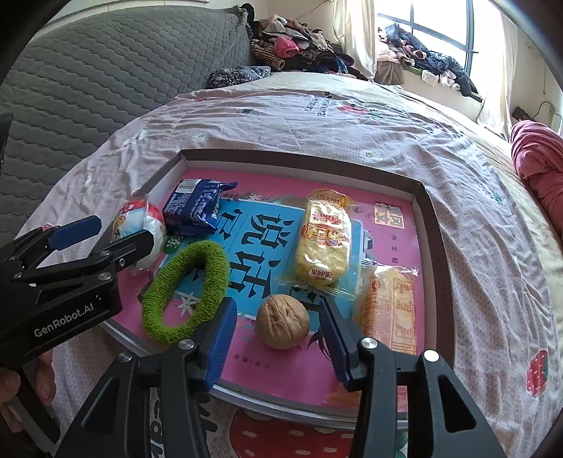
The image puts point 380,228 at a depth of 0.191 m.
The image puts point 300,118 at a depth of 0.348 m.
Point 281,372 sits 0.121 m from the camera.
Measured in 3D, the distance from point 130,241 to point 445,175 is 0.375 m.
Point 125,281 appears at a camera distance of 0.164 m.
